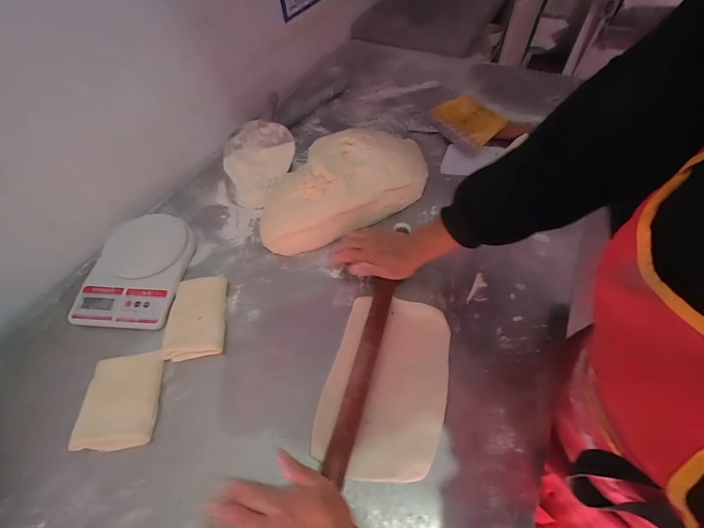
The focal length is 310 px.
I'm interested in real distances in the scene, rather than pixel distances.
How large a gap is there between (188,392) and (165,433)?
5.3cm

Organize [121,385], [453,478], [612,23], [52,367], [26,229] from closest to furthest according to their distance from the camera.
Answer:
[453,478], [121,385], [52,367], [26,229], [612,23]

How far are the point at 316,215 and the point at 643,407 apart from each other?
46.5cm

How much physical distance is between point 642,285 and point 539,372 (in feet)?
0.84

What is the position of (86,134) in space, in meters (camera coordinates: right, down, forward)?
(-0.622, -0.305, 0.725)

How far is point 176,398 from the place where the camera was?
43.0 centimetres

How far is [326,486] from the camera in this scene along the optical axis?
0.32 m

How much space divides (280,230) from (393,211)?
0.22m

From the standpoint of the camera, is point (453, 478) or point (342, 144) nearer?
point (453, 478)

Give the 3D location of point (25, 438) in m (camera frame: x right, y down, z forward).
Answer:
(-0.441, 0.236, 0.418)

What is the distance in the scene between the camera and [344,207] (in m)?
0.56

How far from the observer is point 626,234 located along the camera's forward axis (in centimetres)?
23.7

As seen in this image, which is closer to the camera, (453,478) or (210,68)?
(453,478)

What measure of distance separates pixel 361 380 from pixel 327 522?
14.9cm

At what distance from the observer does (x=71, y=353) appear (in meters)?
0.49

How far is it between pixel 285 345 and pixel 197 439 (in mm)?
160

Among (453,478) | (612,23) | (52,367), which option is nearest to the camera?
(453,478)

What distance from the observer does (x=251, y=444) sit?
398 millimetres

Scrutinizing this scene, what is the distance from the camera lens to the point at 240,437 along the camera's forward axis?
1.322ft

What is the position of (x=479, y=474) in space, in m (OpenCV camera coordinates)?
(0.151, 0.250, 0.367)

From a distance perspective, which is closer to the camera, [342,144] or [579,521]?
[579,521]

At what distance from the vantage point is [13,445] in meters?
0.41

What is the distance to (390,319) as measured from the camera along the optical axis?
19.15 inches
